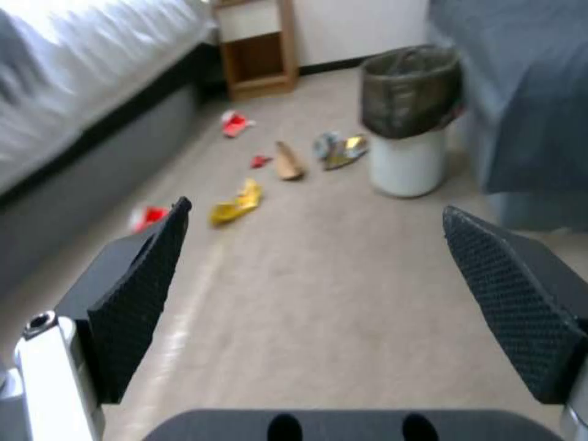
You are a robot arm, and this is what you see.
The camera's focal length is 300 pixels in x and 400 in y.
Measured from the camera, the closer of the trash can at (407, 123) and the spot at pixel (218, 39) is the trash can at (407, 123).
The estimated distance from the spot at pixel (236, 339) to the trash can at (407, 123) is 55.3 centimetres.
Looking at the spot at pixel (146, 288) and the spot at pixel (68, 214), what sits nearer the lens is the spot at pixel (146, 288).
The straight-line distance between the spot at pixel (487, 373) and the spot at pixel (169, 339) is 59.4 centimetres.
The spot at pixel (146, 288) and the spot at pixel (218, 39) are 193.0 centimetres apart.
Subtracting the depth of the spot at pixel (487, 373) from that of the spot at pixel (354, 176) gives 51.6 centimetres.
distance from the spot at pixel (354, 176) to the spot at pixel (68, 214) is roughly 94.6 centimetres
